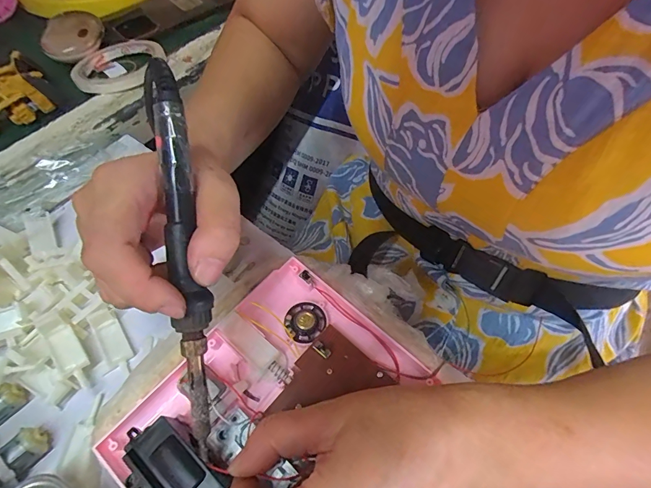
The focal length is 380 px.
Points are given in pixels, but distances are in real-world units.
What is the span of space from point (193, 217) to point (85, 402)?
0.570 ft

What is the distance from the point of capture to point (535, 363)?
0.347 meters

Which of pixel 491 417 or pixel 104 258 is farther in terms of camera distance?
pixel 491 417

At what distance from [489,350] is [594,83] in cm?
26.4

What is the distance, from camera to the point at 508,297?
0.302m

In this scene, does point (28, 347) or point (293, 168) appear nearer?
point (28, 347)

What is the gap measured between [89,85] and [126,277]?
0.344m

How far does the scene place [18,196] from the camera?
0.339 metres

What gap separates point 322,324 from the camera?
261mm

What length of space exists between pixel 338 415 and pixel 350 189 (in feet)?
1.063

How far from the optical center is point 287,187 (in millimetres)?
919

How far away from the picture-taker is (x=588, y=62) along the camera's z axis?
15.4 centimetres

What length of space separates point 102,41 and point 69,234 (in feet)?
0.856

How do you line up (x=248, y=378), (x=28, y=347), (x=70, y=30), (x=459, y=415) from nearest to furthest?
(x=459, y=415)
(x=248, y=378)
(x=28, y=347)
(x=70, y=30)

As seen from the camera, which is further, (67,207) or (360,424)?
(67,207)

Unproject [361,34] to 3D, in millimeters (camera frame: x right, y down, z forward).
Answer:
(22, -125, 225)

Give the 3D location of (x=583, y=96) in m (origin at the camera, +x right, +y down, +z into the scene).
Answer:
(0.111, -0.063, 0.161)

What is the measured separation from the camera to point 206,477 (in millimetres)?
187

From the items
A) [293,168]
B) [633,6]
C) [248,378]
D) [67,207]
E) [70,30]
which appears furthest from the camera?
[293,168]

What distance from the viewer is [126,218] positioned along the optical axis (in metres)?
0.166

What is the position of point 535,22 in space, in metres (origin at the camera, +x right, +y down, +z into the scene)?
(0.101, -0.107, 0.180)

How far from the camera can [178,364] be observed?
0.779 feet

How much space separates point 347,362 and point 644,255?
170mm
